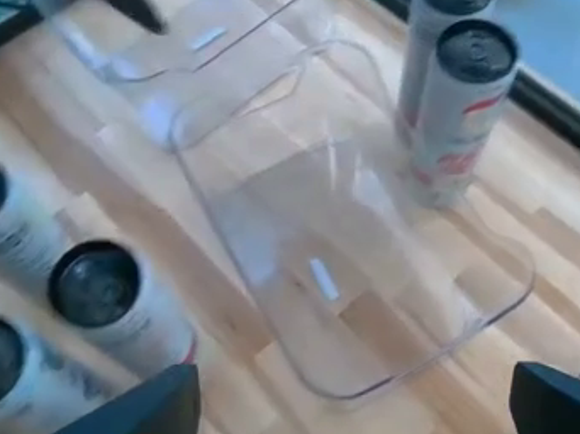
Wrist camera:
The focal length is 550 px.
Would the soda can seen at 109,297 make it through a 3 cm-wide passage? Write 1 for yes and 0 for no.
0
